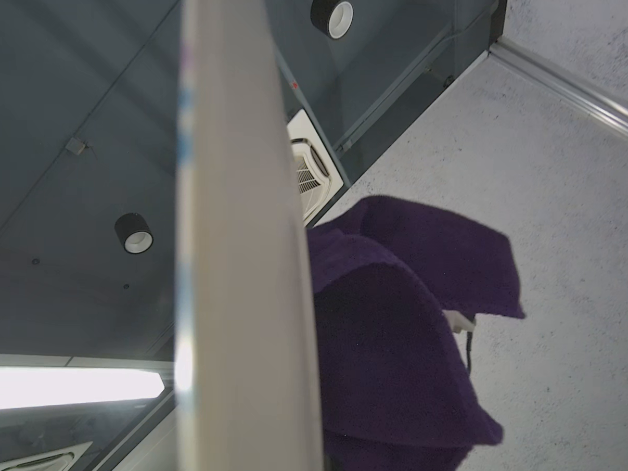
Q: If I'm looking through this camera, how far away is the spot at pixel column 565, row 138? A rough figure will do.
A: Its depth is about 65 cm.
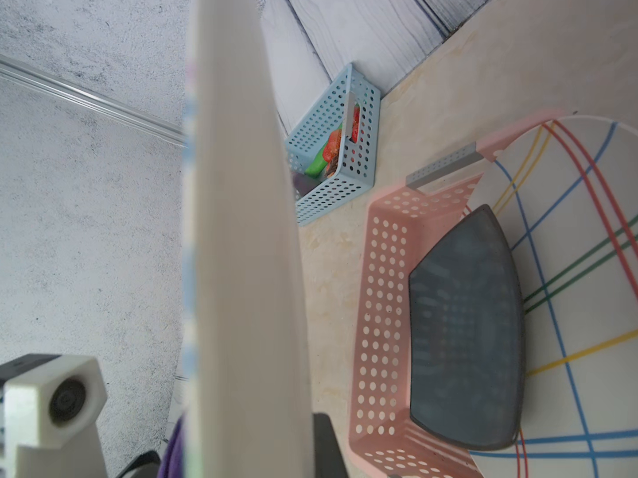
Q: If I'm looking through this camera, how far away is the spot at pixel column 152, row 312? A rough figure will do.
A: Its depth is about 62 cm.
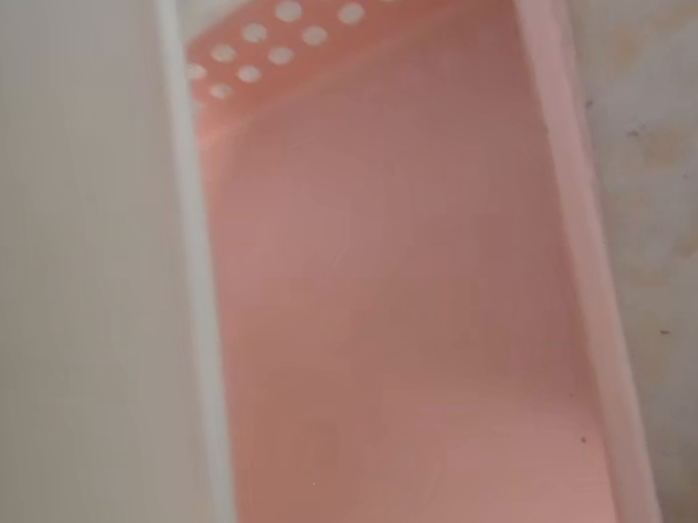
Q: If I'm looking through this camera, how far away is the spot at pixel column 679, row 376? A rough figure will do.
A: Its depth is about 17 cm.
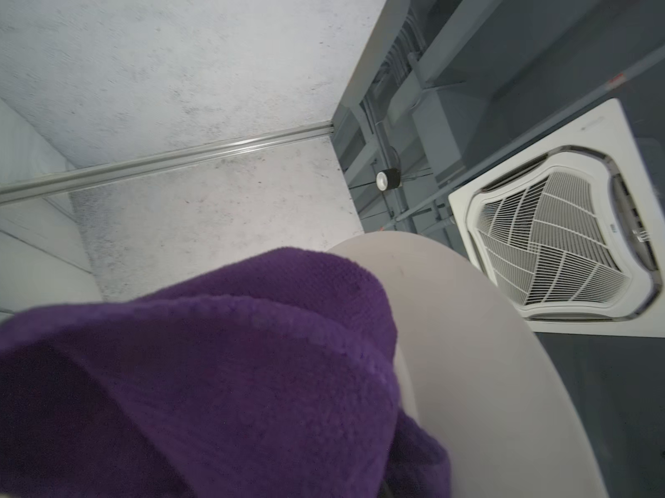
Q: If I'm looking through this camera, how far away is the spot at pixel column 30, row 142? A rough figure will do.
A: Its depth is about 51 cm.
